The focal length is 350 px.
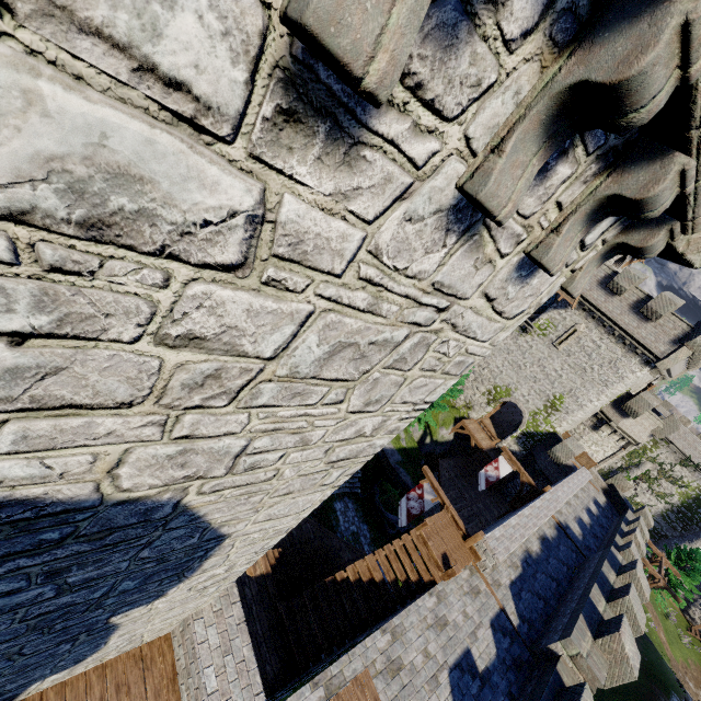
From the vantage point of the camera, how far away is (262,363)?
1978mm

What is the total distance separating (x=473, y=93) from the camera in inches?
53.0

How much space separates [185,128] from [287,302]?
83 centimetres

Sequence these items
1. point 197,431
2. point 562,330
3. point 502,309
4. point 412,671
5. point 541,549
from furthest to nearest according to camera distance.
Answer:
1. point 562,330
2. point 541,549
3. point 412,671
4. point 502,309
5. point 197,431

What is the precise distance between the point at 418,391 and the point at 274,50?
2.89m

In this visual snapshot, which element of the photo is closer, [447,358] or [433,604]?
[447,358]

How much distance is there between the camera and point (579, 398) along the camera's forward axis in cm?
2912

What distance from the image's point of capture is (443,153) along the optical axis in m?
1.49

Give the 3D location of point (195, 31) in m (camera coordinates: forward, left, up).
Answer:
(0.87, 0.39, 0.80)

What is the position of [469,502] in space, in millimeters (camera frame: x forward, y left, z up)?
(27531, -9335, -11916)

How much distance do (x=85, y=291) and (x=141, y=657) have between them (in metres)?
8.61

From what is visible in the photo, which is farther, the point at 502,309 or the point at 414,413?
the point at 414,413

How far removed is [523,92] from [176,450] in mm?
2617

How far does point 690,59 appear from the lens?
1250 millimetres

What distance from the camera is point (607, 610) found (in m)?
13.9

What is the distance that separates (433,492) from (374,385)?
14609 mm

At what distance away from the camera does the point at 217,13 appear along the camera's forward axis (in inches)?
34.2

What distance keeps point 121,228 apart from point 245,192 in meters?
0.42

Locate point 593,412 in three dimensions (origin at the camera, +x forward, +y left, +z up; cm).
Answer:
(3045, -2108, -538)

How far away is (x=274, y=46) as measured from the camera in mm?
967

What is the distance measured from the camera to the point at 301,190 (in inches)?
51.8

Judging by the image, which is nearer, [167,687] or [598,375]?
[167,687]

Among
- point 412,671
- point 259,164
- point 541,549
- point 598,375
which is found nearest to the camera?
point 259,164
